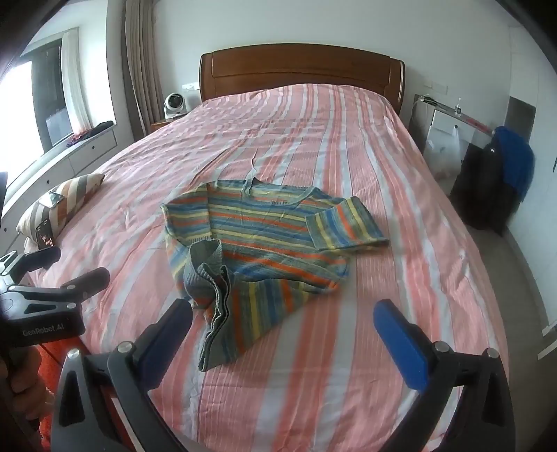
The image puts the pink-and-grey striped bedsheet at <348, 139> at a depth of 87.8 centimeters.
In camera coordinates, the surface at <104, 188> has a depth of 59.7 centimeters.
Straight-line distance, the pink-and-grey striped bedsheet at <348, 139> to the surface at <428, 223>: 60.4 centimeters.
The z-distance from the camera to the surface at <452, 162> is 120.0 centimeters.
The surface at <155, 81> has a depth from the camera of 162.6 centimeters.
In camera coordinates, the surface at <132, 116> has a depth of 169.4 centimeters.
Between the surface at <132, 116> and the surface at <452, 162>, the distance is 316.0 centimeters.
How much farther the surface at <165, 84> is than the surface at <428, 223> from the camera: 128.8 centimeters.
